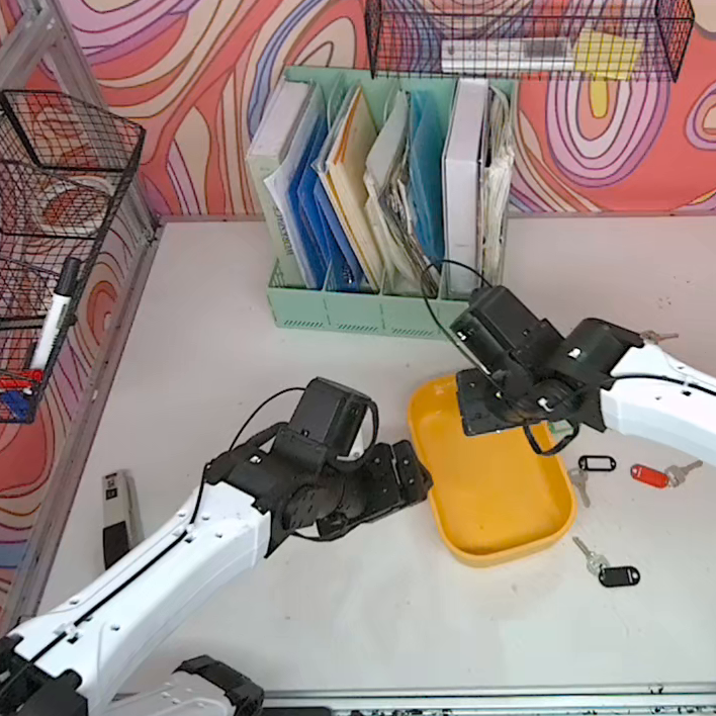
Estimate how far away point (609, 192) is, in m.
1.236
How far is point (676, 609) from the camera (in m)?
0.840
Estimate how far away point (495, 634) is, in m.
0.834
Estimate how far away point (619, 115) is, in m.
1.131
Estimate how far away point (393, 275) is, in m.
1.064
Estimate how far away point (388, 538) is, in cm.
91.1
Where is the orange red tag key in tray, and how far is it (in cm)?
(658, 480), 92.9 cm
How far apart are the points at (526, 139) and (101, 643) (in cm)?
90.0
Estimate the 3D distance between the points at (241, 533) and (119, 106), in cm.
79.0
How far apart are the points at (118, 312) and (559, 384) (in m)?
0.851
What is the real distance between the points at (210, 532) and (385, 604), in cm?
37.5
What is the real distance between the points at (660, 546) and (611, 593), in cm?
9.0
